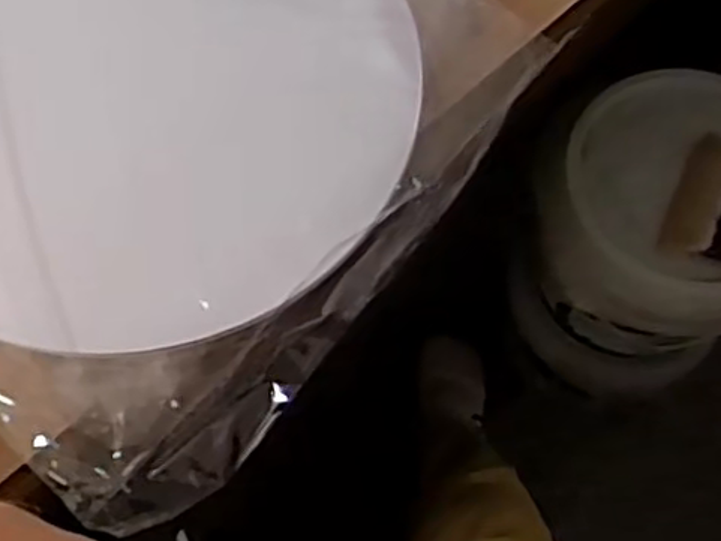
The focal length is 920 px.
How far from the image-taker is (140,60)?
489 mm

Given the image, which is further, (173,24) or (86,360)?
(173,24)

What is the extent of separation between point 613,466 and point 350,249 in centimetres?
90.2

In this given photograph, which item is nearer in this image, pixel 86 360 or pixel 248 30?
pixel 86 360

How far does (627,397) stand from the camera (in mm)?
1163

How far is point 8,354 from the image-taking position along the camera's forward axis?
1.360 ft

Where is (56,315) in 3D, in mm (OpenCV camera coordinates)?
(-143, 21, 428)

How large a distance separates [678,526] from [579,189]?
0.576m

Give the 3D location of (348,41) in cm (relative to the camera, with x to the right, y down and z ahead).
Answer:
(-0.7, -12.0, 48.9)

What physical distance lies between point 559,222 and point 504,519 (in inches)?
12.04

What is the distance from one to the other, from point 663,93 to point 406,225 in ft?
1.942

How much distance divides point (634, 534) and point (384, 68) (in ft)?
3.128

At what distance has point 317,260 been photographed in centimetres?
43.5

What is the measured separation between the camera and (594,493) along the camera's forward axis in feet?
4.083

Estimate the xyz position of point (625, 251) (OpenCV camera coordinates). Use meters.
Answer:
(0.251, -0.018, 0.890)

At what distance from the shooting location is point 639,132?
918mm

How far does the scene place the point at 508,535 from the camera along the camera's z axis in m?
0.744

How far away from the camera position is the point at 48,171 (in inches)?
17.97

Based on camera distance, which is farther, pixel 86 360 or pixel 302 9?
pixel 302 9

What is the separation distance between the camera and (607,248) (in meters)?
0.889

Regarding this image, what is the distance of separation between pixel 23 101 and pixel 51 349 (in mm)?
138
